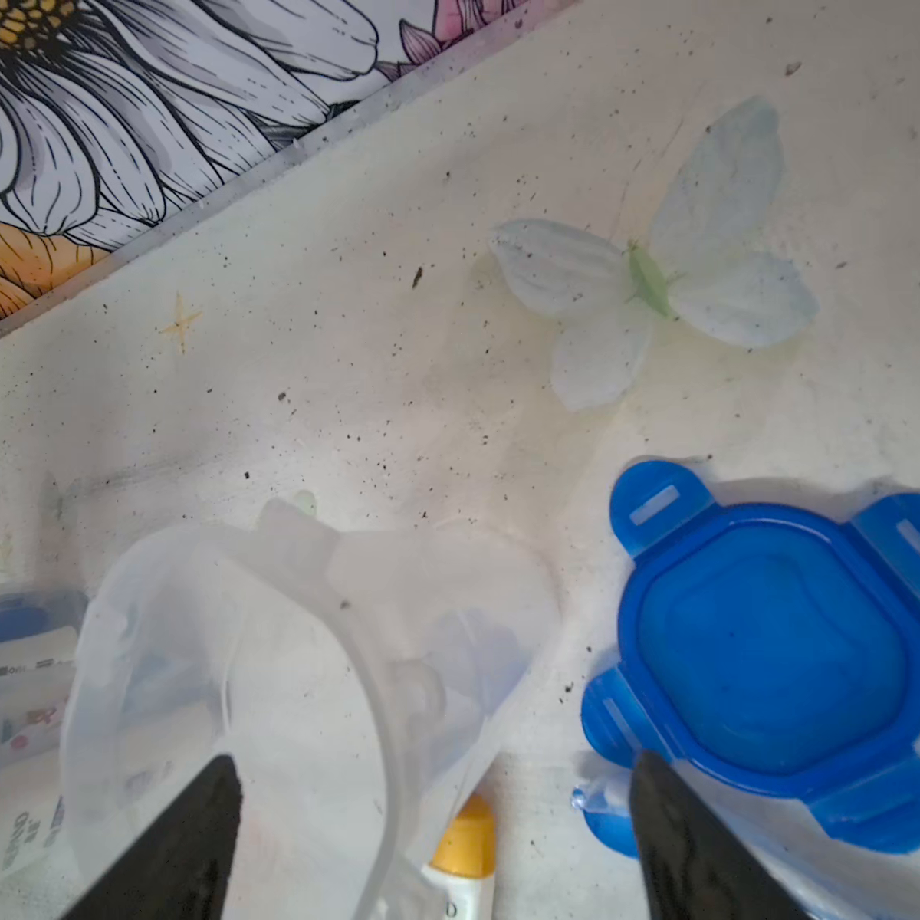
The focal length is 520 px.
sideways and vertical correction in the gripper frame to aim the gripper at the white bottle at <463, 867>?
right 0.4 inches, then down 4.8 inches

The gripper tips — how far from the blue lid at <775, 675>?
roughly 5.4 inches

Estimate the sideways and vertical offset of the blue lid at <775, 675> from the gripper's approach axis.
right 4.5 inches, then down 1.7 inches

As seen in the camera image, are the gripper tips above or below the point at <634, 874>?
above

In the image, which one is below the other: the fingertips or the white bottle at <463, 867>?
the white bottle at <463, 867>

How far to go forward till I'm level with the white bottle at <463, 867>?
roughly 2.0 inches

